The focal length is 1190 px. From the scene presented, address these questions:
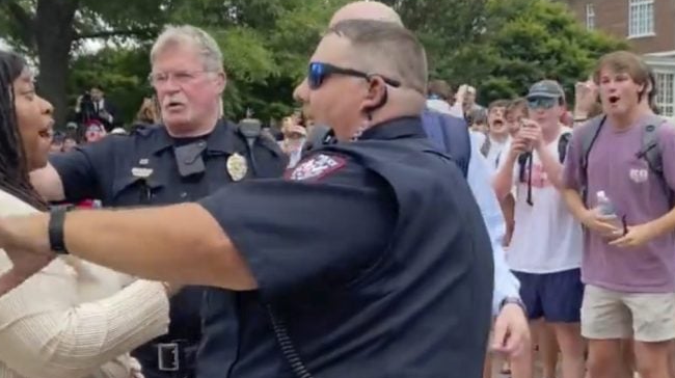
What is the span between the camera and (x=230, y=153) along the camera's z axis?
13.8 ft

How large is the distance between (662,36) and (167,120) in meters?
47.8

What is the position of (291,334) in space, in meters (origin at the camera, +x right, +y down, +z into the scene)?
(-0.09, 0.29, 2.33)

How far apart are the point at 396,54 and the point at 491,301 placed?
0.59m

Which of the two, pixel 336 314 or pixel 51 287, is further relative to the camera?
pixel 51 287

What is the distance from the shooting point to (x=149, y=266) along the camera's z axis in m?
2.15

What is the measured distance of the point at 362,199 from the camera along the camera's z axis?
90.0 inches

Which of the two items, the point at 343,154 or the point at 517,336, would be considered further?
the point at 517,336

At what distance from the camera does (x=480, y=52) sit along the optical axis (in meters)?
40.7

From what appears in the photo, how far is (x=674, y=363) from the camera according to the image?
235 inches

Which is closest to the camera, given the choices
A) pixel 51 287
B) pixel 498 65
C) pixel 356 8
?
pixel 51 287

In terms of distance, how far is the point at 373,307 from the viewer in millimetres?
2322

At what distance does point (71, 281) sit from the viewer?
285 centimetres

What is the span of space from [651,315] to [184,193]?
2555mm

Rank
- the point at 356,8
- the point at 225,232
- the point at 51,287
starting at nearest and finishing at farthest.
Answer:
the point at 225,232
the point at 51,287
the point at 356,8

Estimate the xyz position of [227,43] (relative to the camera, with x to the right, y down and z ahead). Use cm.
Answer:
(-196, -260, 2131)

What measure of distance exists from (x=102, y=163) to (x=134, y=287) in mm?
1456

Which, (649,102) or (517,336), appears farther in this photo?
(649,102)

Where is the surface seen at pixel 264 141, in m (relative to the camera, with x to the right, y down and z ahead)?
(-0.26, -0.17, 4.31)

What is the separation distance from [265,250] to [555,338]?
207 inches

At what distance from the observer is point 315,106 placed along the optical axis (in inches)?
101

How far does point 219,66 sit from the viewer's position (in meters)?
4.31

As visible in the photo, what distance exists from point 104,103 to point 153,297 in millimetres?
16593
